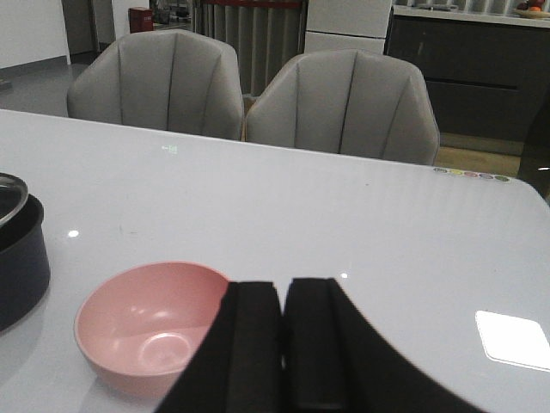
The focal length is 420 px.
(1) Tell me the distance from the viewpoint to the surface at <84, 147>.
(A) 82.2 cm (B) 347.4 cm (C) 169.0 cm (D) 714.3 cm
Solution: (A) 82.2 cm
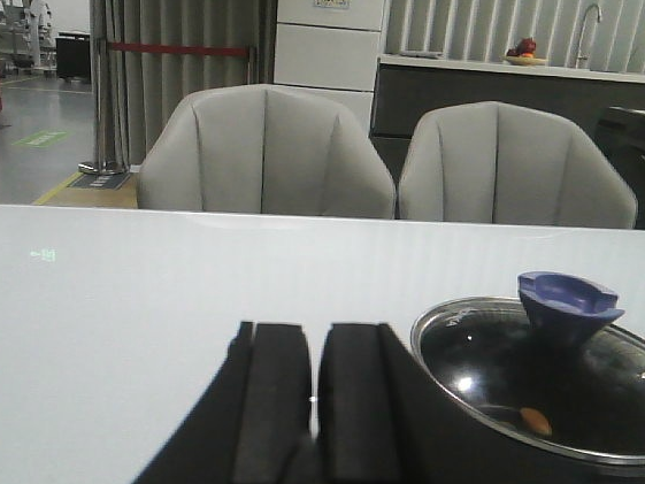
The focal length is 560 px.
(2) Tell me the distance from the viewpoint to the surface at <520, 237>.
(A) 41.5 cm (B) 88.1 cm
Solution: (B) 88.1 cm
